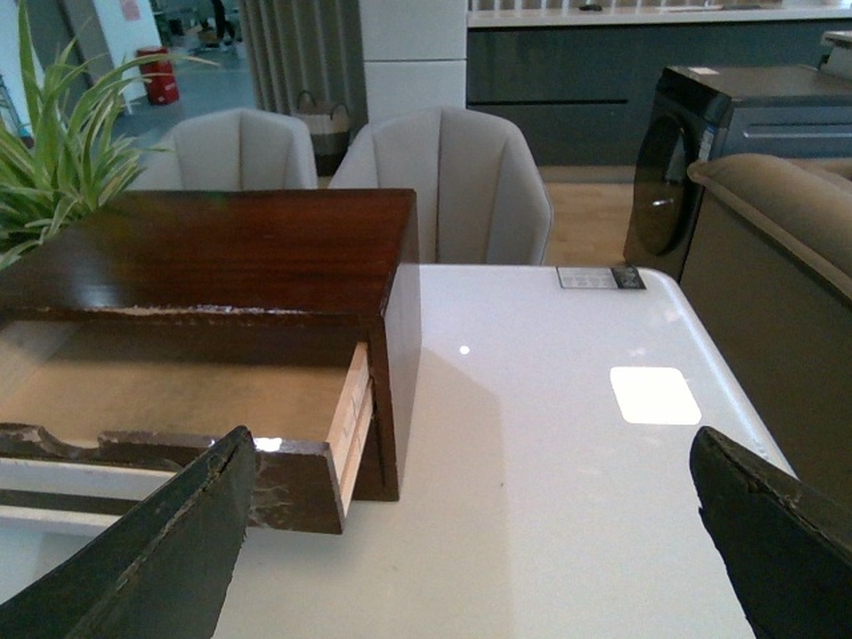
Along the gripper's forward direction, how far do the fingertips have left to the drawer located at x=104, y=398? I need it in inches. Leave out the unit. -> 10.6
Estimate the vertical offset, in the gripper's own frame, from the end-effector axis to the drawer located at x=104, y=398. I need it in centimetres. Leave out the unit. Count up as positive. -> -20.1
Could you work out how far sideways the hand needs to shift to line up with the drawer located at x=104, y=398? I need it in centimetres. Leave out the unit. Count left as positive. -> 27.6
